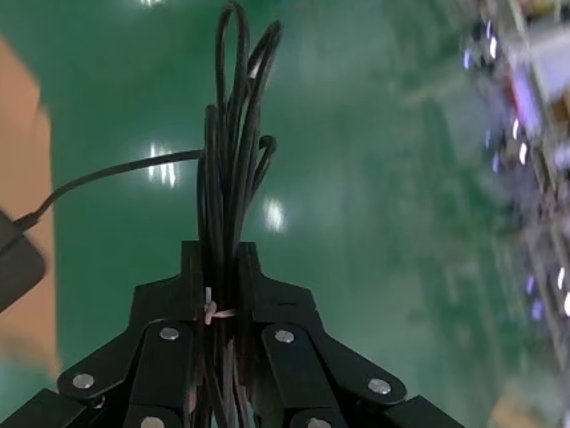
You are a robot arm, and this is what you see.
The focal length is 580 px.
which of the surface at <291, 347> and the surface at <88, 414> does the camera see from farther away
The surface at <291, 347>.
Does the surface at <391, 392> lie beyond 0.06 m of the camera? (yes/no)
Yes.
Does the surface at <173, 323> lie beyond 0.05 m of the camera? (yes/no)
Yes.
